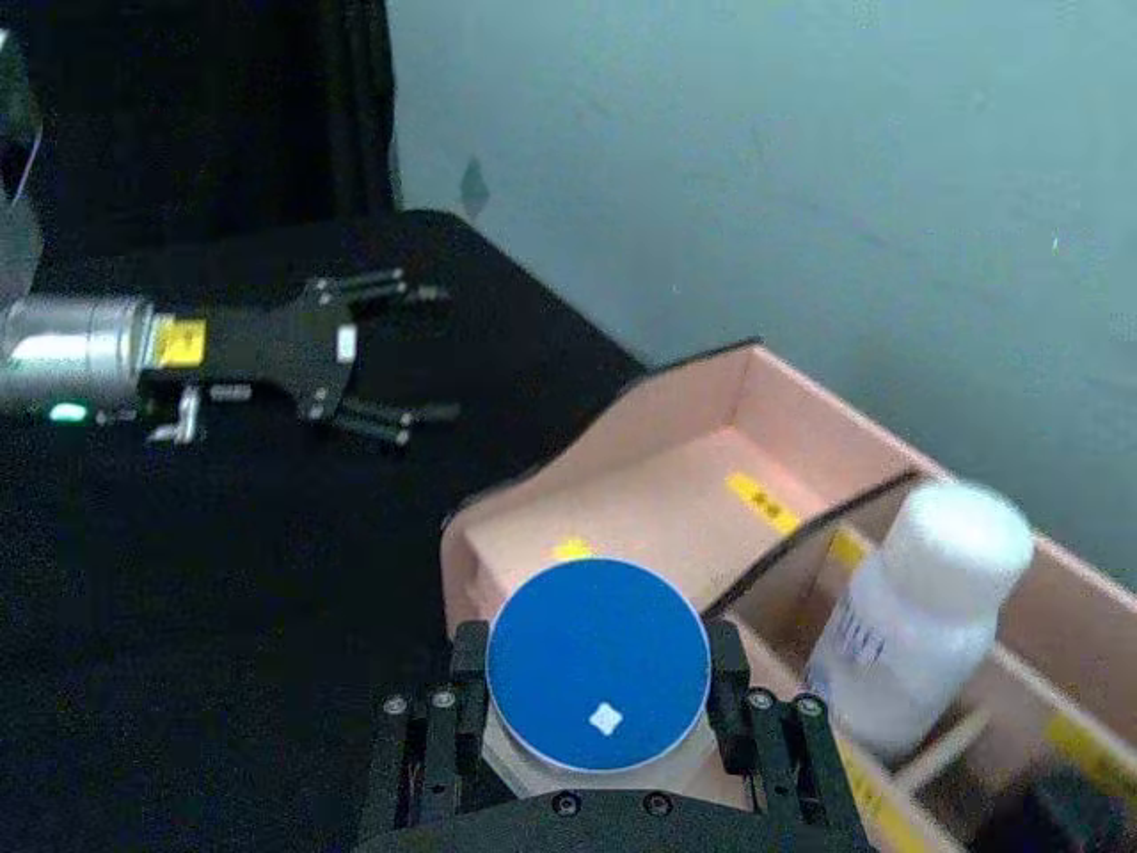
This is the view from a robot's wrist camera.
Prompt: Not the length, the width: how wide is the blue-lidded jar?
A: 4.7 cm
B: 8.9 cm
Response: A

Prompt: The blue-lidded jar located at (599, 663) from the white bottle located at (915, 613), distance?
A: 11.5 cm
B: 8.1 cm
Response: A

